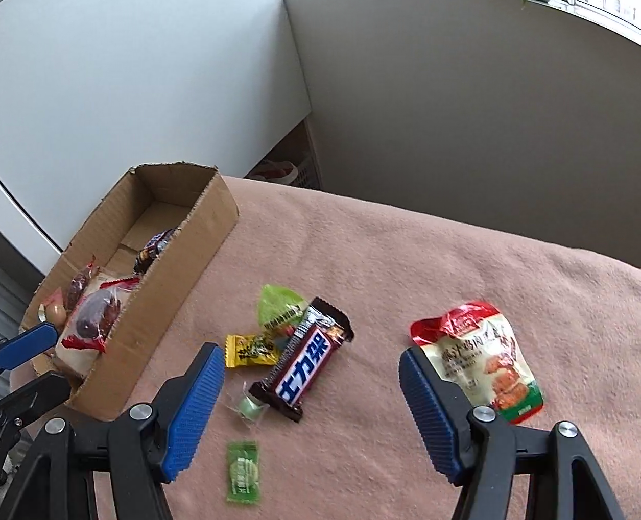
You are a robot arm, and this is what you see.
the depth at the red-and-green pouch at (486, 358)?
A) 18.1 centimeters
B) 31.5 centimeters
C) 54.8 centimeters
A
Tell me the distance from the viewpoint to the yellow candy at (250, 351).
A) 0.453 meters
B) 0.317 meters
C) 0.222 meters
C
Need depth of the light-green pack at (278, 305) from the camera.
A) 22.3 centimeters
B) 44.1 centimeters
A
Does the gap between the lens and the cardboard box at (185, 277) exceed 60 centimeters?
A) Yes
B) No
B
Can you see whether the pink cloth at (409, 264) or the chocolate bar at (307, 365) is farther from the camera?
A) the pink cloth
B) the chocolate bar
A
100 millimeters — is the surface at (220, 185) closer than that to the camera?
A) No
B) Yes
A
